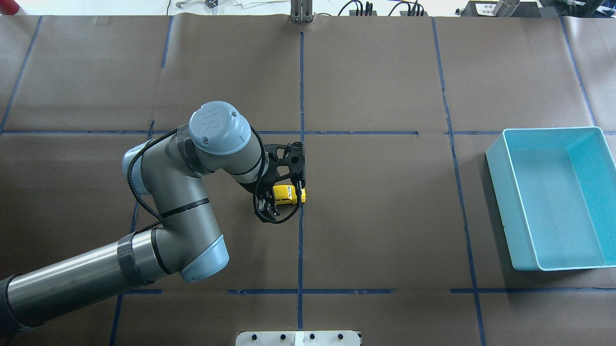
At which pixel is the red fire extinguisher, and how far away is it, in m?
(7, 7), 1.140 m
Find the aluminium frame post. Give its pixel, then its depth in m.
(301, 11), 0.990 m
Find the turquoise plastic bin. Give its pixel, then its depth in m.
(555, 188), 0.839 m
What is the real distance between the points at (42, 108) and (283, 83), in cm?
65.7
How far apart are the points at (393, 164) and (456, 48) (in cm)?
42.9
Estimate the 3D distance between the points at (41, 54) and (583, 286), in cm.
154.4
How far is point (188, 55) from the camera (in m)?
0.980
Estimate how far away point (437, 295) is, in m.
0.757
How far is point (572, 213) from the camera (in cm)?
82.3
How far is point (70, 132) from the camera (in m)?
0.893
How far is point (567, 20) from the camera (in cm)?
103.6
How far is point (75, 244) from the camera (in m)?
0.789
